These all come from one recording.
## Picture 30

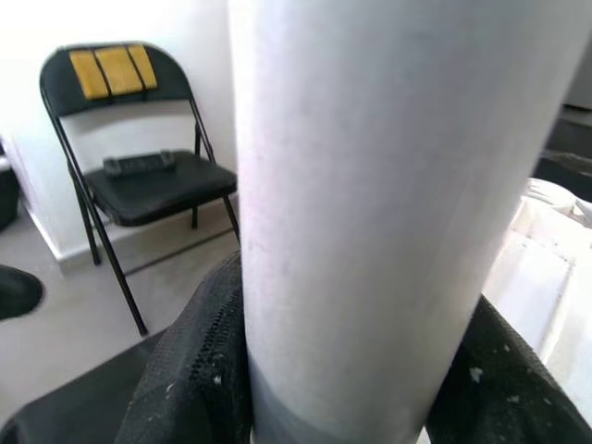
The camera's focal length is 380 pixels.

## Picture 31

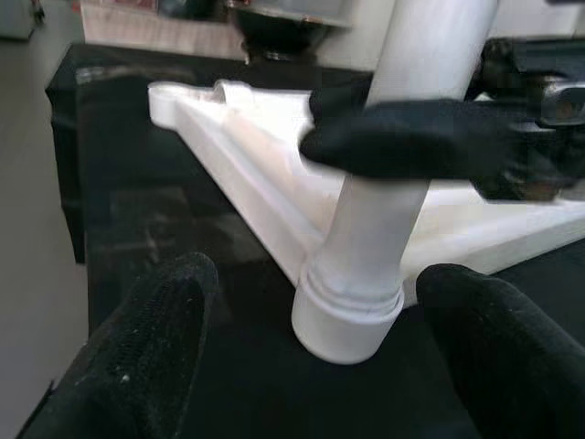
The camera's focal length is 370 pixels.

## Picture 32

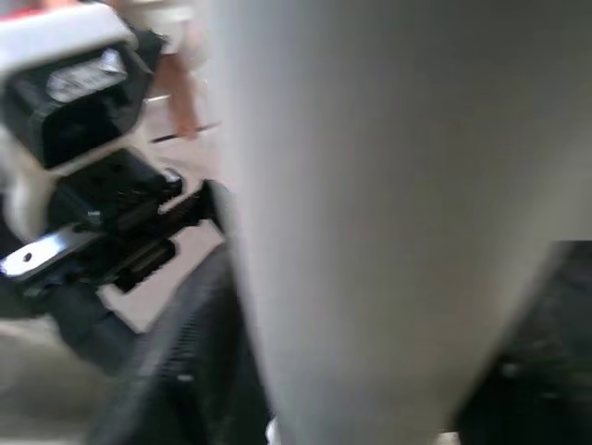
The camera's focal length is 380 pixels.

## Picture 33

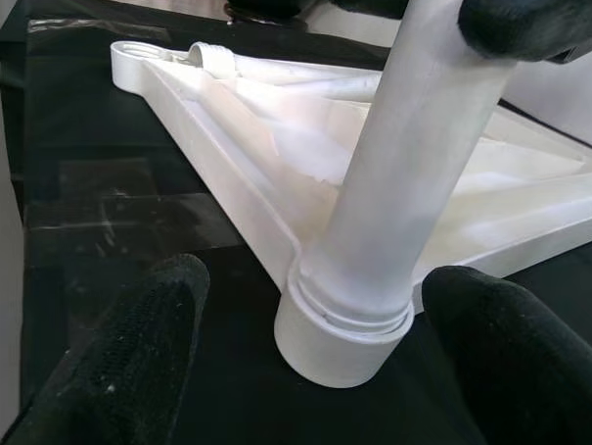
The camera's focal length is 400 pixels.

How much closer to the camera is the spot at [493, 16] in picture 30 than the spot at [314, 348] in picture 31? 14.4 cm.
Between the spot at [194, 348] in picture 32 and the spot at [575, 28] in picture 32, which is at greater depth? The spot at [194, 348] in picture 32.
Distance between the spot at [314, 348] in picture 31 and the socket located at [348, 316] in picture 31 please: Roughly 2.9 cm.
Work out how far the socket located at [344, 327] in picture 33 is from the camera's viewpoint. Roughly 14.1 cm.
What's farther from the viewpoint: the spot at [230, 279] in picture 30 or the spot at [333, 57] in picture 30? The spot at [230, 279] in picture 30.
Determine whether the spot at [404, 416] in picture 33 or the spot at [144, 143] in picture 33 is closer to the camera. The spot at [404, 416] in picture 33.
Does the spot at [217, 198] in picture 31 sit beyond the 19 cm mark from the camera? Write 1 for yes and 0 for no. 1
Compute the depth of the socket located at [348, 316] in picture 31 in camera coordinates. Roughly 16.7 cm.
